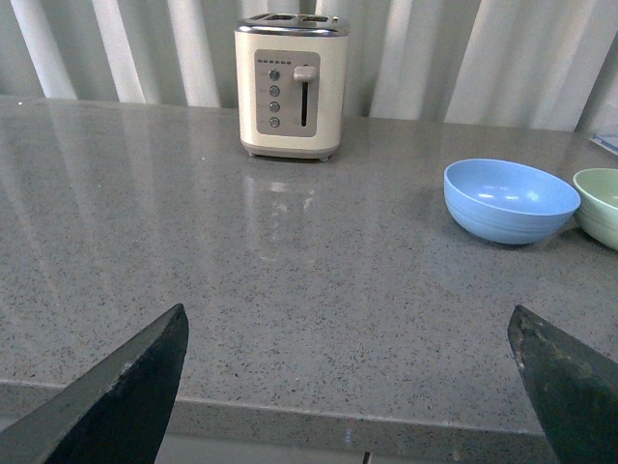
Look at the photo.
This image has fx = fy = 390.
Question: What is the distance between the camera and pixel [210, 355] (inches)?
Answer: 10.6 inches

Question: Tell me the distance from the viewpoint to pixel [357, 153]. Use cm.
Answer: 62.2 centimeters

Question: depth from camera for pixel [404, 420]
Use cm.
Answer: 23.2 centimeters

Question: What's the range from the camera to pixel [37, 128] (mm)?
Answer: 683 millimeters

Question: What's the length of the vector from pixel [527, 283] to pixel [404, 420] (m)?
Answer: 0.195 meters

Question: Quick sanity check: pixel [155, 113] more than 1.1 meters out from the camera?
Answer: no

